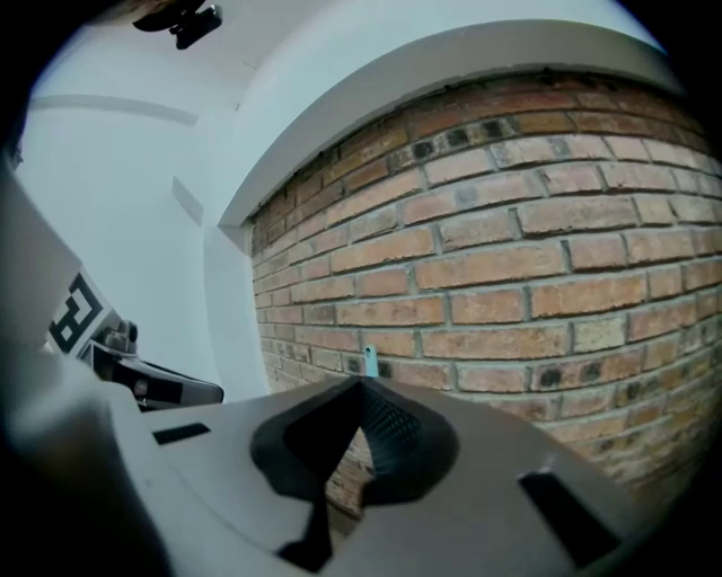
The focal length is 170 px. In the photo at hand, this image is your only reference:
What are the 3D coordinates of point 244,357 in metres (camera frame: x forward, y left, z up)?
(0.585, 0.479, -0.279)

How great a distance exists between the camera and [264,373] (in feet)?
2.079

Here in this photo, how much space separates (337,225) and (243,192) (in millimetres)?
344

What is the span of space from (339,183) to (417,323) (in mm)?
360

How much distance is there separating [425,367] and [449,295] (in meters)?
0.131

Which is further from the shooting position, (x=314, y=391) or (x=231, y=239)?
(x=231, y=239)

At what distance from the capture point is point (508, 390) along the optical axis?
19.3 cm

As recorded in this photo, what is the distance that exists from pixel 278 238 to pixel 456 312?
55.1cm

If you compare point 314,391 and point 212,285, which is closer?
point 314,391

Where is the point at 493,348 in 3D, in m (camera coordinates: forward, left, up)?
(0.211, -0.197, -0.089)

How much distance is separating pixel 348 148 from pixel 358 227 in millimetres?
220

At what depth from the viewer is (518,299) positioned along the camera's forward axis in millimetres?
192

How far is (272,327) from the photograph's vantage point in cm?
56.2

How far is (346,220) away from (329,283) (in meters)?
0.149

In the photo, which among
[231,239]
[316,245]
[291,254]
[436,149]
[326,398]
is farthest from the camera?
[231,239]

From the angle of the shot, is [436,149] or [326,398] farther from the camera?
[436,149]

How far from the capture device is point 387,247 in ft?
1.010

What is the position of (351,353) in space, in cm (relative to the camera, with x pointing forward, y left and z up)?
(36.2, 2.4, -14.2)

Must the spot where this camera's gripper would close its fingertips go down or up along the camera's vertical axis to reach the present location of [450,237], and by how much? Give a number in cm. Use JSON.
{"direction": "up", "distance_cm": 13.5}

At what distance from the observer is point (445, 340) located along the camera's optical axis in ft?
0.833

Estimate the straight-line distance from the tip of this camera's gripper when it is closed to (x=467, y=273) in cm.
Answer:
22.3

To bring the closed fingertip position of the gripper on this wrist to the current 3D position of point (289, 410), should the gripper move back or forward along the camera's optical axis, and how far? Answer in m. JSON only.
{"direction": "back", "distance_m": 0.047}

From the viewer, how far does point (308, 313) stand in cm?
43.9

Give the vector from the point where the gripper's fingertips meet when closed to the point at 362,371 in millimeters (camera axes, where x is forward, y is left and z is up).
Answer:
(240, -8, -124)

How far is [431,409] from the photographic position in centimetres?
6.2

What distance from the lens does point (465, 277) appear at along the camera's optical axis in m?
0.236

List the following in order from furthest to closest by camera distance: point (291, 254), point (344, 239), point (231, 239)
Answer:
point (231, 239) > point (291, 254) > point (344, 239)
